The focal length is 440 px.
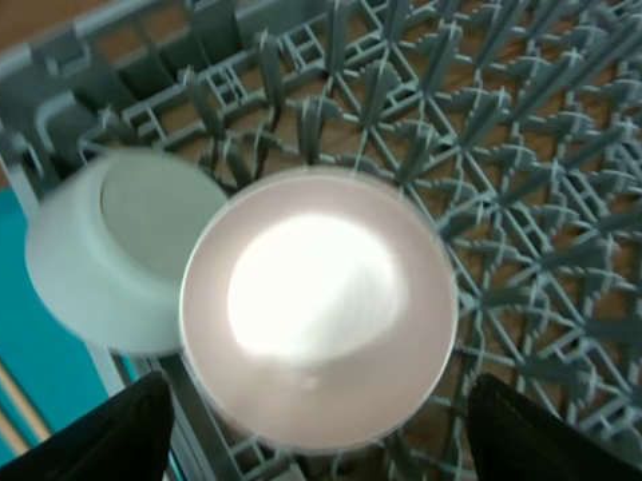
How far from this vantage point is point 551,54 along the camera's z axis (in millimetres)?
336

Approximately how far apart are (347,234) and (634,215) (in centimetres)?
22.7

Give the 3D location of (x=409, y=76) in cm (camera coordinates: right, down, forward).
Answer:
(6.9, -12.7, 33.7)

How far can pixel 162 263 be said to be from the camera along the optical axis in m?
0.220

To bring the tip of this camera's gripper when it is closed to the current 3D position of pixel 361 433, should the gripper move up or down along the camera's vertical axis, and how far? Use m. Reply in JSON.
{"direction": "down", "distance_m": 0.043}

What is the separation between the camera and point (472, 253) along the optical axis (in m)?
0.316

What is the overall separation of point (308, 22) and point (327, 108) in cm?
7.3

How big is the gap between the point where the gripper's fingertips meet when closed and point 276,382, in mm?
103

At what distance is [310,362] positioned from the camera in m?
0.196

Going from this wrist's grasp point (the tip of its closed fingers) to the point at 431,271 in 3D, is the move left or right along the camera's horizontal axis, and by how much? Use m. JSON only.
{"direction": "right", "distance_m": 0.049}

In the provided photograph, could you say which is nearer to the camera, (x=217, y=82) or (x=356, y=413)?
(x=356, y=413)

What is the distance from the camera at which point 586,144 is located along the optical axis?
0.314m

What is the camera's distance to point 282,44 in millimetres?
341

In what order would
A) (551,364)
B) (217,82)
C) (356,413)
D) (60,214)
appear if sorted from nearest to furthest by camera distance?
(356,413), (60,214), (551,364), (217,82)

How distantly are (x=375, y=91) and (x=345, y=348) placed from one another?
0.599ft

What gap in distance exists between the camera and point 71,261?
0.645 ft

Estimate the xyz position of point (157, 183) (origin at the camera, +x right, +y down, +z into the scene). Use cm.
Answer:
(-9.3, -3.2, 24.5)

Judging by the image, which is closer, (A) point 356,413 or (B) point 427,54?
(A) point 356,413

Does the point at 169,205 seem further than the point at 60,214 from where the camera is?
Yes

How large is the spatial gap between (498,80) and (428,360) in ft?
0.827

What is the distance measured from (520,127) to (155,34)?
10.55 inches

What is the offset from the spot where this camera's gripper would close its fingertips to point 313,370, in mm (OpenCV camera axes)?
(-3, 24, 100)

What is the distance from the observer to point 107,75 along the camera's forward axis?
0.941 feet

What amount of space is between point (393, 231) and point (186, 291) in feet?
0.313

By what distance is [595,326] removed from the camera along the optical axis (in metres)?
0.296

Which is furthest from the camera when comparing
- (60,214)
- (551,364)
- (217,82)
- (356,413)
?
(217,82)

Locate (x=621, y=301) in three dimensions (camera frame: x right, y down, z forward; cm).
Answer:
(21.1, 4.3, 30.5)
